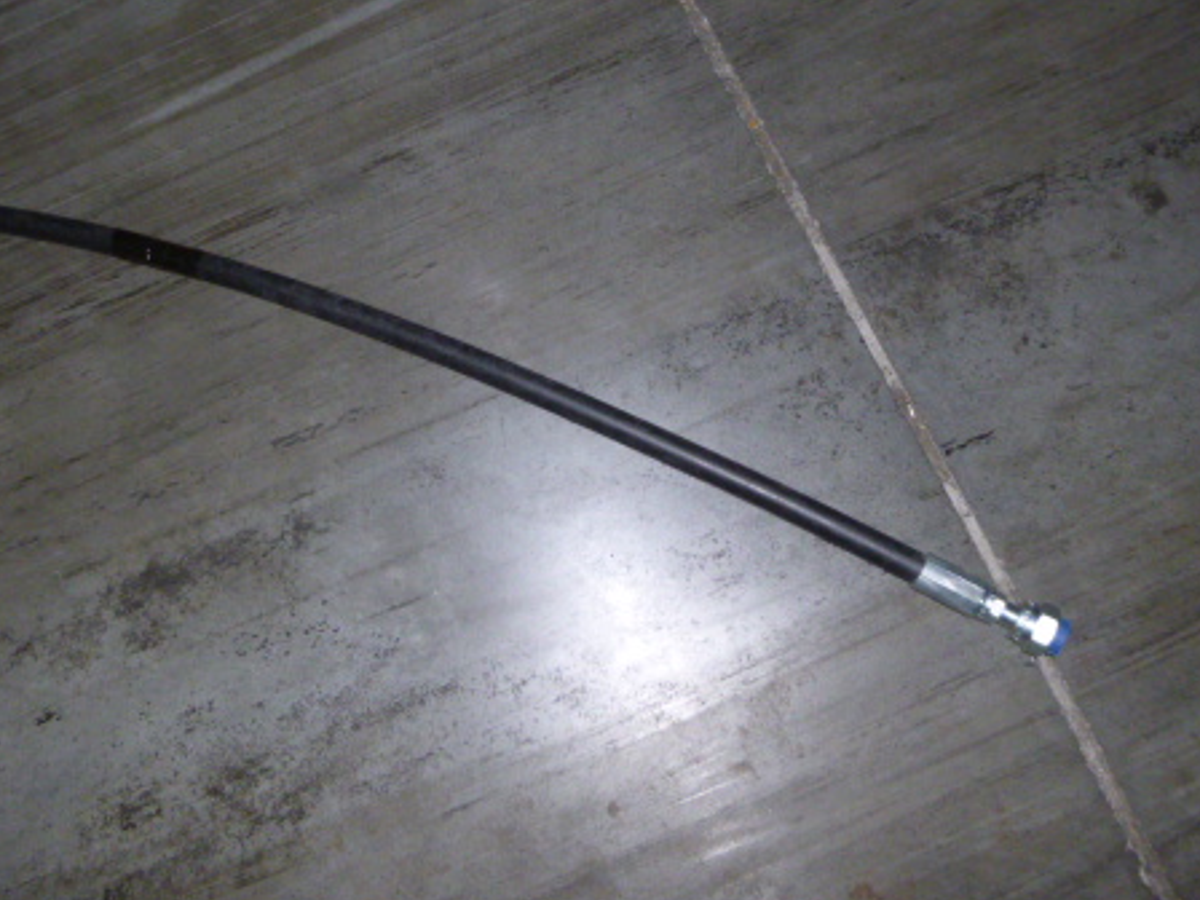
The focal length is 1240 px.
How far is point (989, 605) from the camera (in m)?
0.54
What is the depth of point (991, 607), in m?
0.54
